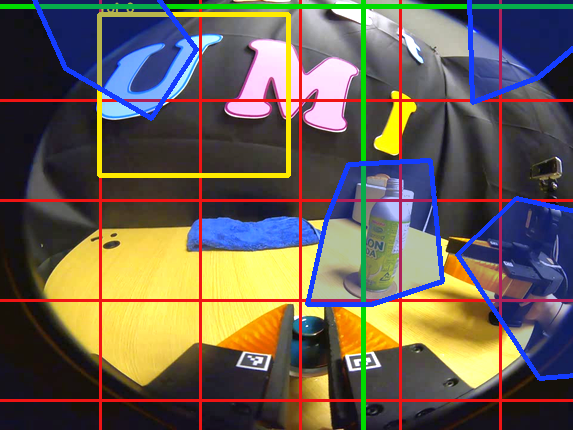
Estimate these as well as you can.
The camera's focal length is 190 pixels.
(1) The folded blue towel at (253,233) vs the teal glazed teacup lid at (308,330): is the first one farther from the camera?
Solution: yep
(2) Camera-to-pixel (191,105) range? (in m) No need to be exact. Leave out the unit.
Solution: 0.36
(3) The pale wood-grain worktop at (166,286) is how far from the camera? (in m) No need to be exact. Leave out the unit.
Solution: 0.25
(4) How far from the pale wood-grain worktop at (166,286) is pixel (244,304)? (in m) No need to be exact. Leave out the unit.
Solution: 0.14
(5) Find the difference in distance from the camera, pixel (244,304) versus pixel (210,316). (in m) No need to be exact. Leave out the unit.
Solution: 0.03
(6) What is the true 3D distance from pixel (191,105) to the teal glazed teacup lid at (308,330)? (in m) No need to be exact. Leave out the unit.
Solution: 0.53
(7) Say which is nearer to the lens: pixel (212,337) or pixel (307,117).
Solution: pixel (212,337)
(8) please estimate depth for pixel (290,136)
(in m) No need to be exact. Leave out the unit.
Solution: 0.48
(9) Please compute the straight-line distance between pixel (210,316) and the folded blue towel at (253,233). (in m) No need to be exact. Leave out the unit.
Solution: 0.30
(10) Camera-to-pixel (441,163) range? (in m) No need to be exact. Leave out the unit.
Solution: 0.66
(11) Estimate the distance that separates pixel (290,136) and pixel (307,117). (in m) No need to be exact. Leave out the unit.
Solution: 0.08
